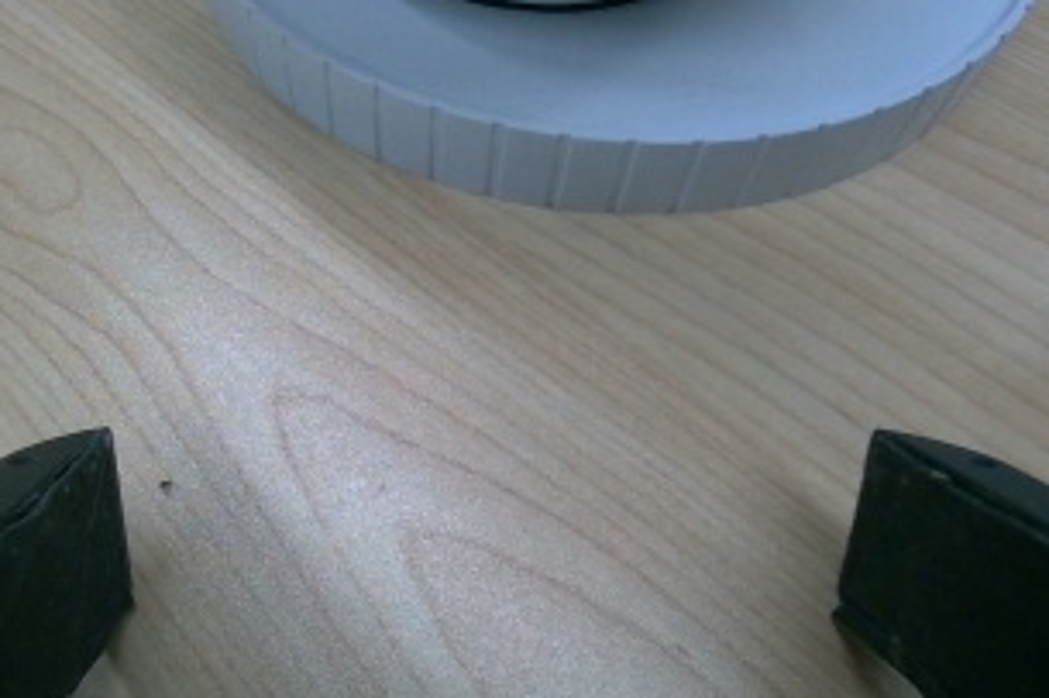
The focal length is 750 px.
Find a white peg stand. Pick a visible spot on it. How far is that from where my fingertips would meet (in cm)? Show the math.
Where the fingertips would meet: pixel (477, 452), depth: about 11.2 cm
White peg stand: pixel (665, 104), depth: about 11.7 cm
Forward = object depth - fingertip depth = 11.7 - 11.2 = 0.5 cm
Right of the fingertips: about 3.0 cm
Down from the fingertips: about -5.4 cm
Total distance = sqrt(forward^2 + right^2 + down^2) = sqrt(0.5^2 + 3.0^2 + (-5.4)^2) = 6.2 cm
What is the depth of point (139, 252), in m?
0.121
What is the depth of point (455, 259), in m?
0.120
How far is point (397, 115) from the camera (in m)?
0.120
